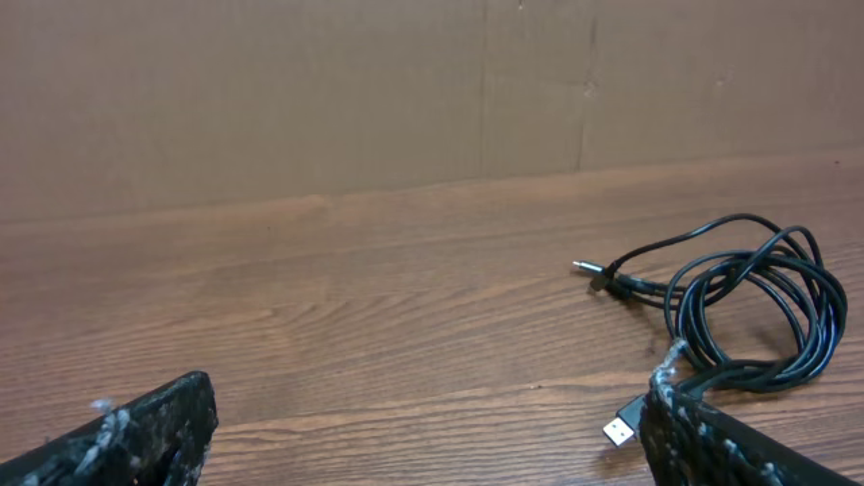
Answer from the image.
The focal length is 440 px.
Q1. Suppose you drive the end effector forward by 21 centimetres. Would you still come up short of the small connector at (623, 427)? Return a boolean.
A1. False

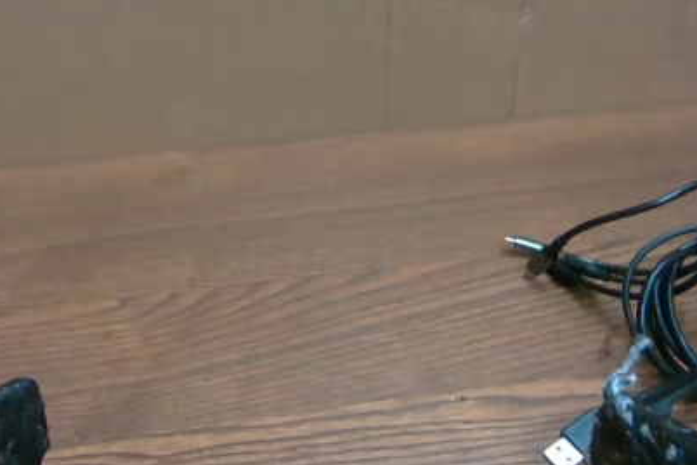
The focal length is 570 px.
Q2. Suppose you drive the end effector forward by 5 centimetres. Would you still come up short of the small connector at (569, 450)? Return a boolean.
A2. True

